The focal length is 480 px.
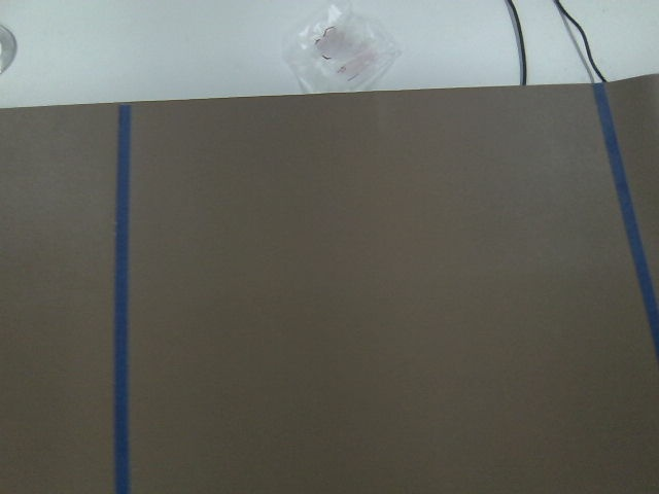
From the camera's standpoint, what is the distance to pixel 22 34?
50.8cm

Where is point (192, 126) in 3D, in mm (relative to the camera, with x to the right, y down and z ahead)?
(-111, -100, 387)

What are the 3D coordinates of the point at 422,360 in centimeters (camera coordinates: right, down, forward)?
(6.8, 8.1, 34.8)

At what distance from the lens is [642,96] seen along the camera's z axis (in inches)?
15.77

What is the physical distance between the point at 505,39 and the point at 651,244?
0.884ft

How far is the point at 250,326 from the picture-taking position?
35.1 cm

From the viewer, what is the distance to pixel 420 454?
1.098 feet

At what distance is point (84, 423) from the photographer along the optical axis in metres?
0.33

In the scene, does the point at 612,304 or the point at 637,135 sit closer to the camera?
the point at 612,304

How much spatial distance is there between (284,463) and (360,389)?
0.07 meters

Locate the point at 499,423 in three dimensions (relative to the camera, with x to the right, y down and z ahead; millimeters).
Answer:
(122, 125, 341)

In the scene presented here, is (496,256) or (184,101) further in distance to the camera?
(184,101)

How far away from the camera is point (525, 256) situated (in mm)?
367

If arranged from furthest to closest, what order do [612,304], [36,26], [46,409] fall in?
[36,26], [612,304], [46,409]

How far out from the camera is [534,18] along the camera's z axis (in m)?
0.52

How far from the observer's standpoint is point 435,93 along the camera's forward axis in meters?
0.40

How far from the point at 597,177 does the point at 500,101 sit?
0.10 m

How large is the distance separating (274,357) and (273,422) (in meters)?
0.04

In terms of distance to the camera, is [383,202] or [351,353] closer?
[351,353]

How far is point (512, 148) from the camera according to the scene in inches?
15.23

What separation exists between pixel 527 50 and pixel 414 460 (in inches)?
16.89

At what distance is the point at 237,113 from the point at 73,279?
18.0 centimetres

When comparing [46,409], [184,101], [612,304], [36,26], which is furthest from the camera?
[36,26]
